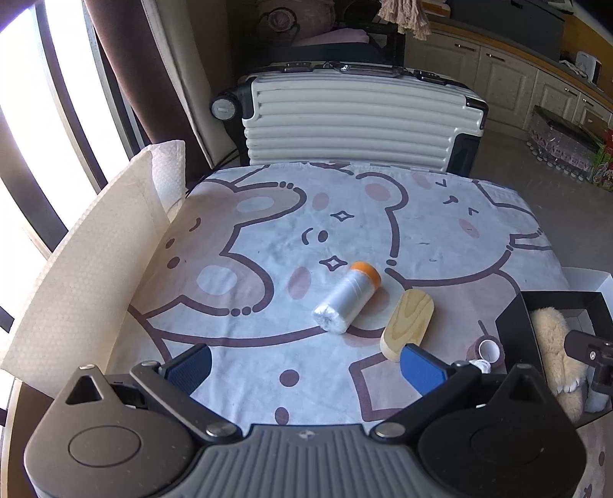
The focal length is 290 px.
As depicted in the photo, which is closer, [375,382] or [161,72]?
[375,382]

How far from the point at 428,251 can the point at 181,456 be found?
0.418 metres

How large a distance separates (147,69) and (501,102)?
149.4 centimetres

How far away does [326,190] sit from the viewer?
495 mm

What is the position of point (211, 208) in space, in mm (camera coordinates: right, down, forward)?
(-173, -131, 493)

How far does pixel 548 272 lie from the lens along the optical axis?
36.4 centimetres

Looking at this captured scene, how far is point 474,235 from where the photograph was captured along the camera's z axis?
41.9 cm

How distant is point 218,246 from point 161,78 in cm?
32.5

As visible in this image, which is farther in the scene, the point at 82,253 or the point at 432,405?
the point at 82,253

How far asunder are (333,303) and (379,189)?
0.934ft

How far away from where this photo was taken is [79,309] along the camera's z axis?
27.7 cm

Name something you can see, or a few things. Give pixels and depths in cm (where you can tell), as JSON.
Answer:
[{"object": "oval wooden block", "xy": [408, 324], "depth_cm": 30.7}, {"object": "orange-capped film roll", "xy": [347, 301]}]

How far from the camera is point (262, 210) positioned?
0.475 m

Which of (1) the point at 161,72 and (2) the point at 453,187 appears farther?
(2) the point at 453,187

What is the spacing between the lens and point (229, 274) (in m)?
0.394

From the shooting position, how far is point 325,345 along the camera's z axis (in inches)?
12.71

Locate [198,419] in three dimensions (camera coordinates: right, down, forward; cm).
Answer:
(-2.8, 3.6, 6.4)

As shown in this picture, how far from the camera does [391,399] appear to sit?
0.916ft
